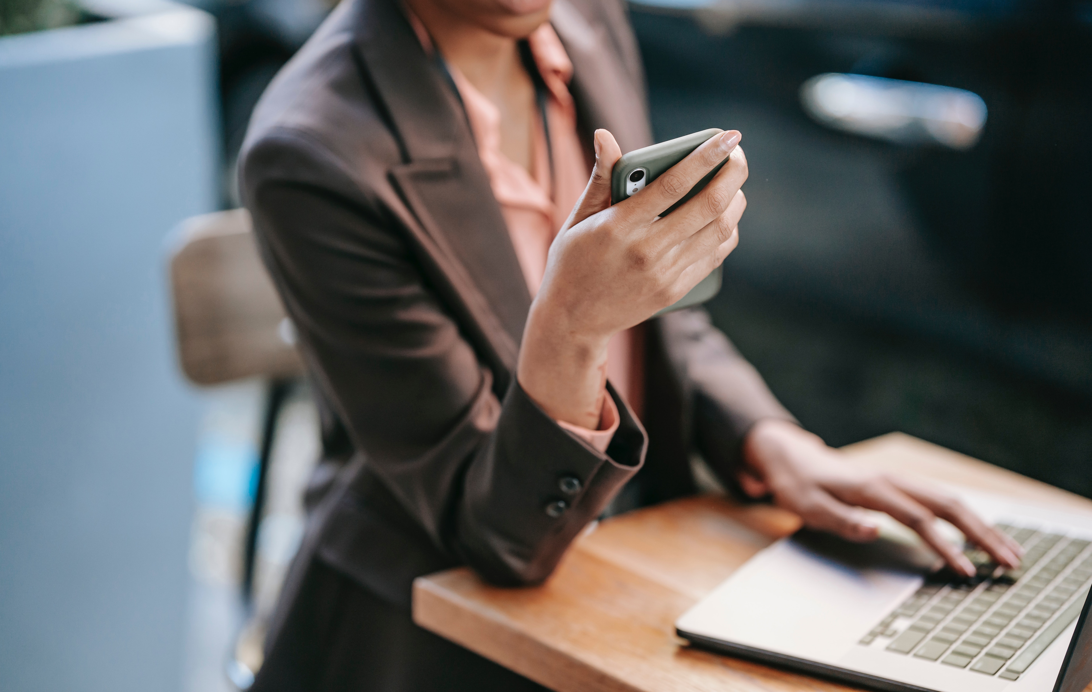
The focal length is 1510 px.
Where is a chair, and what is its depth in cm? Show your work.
Pixel: (229, 353)
Opposite edges: (219, 212), (252, 681)
Size in the image = sqrt((252 - 219)^2 + (681 - 212)^2) = 470 px
Physical size: about 58.5 cm
Depth = focal length * physical size / size in the image = 1510 * 58.5 / 470 = 187.9 cm
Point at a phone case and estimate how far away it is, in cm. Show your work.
Pixel: (652, 173)
Opposite edges: (654, 144), (698, 304)
Size in the image = sqrt((698 - 654)^2 + (304 - 144)^2) = 166 px
Physical size: about 11.7 cm
Depth = focal length * physical size / size in the image = 1510 * 11.7 / 166 = 106.4 cm
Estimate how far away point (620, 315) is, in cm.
113.5
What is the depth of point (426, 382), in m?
1.314
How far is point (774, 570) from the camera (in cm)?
130.0
